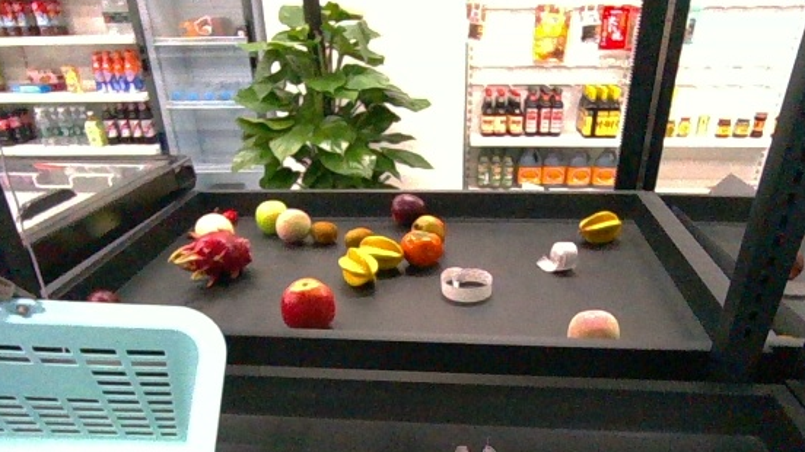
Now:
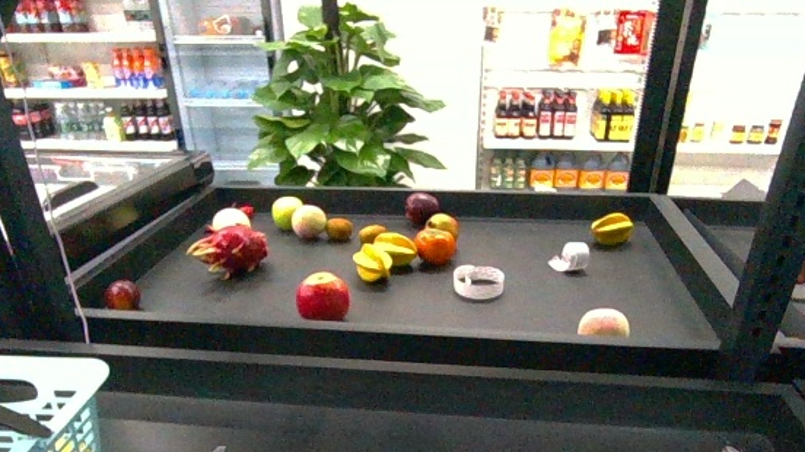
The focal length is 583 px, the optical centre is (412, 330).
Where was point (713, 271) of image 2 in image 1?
[703, 270]
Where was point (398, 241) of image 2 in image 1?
[384, 244]
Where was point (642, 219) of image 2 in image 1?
[630, 217]
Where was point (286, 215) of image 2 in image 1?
[270, 219]
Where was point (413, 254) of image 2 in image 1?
[399, 257]
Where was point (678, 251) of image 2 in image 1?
[667, 249]
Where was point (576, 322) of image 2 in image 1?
[566, 325]
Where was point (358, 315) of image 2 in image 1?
[344, 322]
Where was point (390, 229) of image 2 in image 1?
[375, 232]
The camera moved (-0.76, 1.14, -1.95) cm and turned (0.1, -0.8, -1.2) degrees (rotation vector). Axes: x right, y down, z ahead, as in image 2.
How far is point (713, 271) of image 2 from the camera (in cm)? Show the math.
Same point in image 1: (703, 270)
Lens distortion: small
Without the rotation = (703, 270) rotated by (-0.1, 0.8, 1.2) degrees = (714, 277)
Shift in y = 277 − 271 = 6 px, too small to triangulate
Estimated depth ≈ 102.5 cm
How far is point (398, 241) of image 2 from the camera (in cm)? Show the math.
Same point in image 1: (384, 244)
Lens distortion: small
Without the rotation = (384, 244) rotated by (-0.1, 0.8, 1.2) degrees = (394, 245)
Shift in x = 394 − 398 = -4 px, too small to triangulate
Estimated depth ≈ 112.8 cm
